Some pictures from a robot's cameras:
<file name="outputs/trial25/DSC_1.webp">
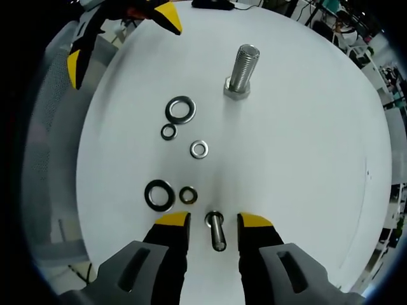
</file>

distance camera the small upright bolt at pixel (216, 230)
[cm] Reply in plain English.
I'd estimate 9.3cm.
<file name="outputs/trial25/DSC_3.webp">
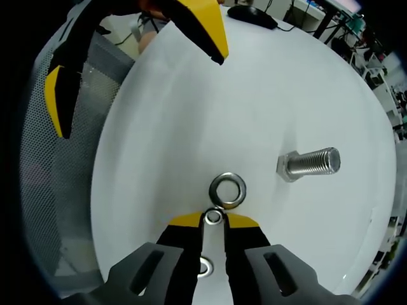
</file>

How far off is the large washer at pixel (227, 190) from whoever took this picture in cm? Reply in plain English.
About 12.6cm from the camera.
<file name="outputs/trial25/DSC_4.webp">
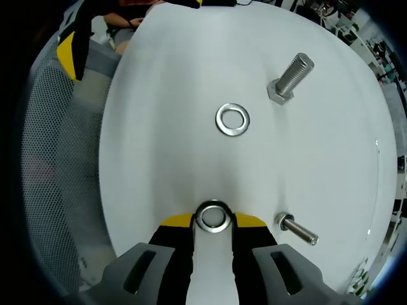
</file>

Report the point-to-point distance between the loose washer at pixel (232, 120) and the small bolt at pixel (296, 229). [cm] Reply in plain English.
Around 12.4cm, point to point.
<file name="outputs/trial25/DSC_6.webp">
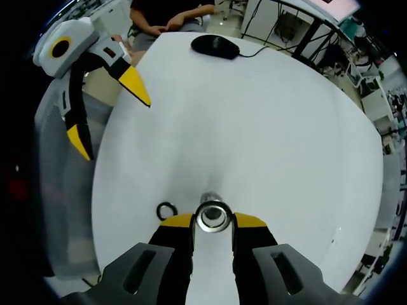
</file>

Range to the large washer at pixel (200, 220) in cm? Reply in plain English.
Close to 12.1cm.
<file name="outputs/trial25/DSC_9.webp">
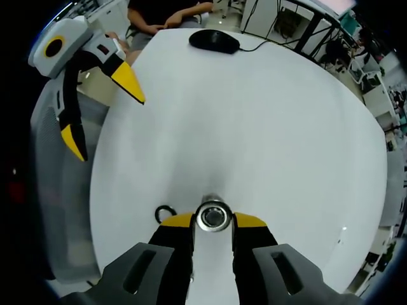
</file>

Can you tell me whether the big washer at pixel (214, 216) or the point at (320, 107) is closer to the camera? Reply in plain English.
The big washer at pixel (214, 216) is the nearer one.
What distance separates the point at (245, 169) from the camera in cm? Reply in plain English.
Roughly 19.0cm.
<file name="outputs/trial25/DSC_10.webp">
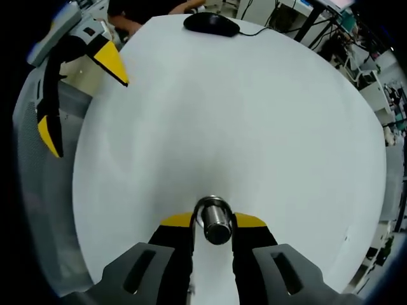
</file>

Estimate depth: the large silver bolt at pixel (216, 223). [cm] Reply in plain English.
It's 8.2cm away.
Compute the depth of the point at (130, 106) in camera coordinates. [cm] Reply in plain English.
15.5cm or so.
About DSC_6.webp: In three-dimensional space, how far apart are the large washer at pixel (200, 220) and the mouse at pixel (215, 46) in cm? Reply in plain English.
Best guess: 31.5cm.
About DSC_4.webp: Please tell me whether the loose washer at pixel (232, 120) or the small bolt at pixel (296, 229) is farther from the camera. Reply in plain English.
My answer is the loose washer.
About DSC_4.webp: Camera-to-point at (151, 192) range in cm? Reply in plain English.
Looks like 12.9cm.
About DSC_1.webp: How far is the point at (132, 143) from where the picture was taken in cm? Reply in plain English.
14.2cm, roughly.
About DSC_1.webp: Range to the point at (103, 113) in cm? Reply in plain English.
It's roughly 14.7cm from the lens.
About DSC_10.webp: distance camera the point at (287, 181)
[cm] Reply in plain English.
Its depth is about 15.4cm.
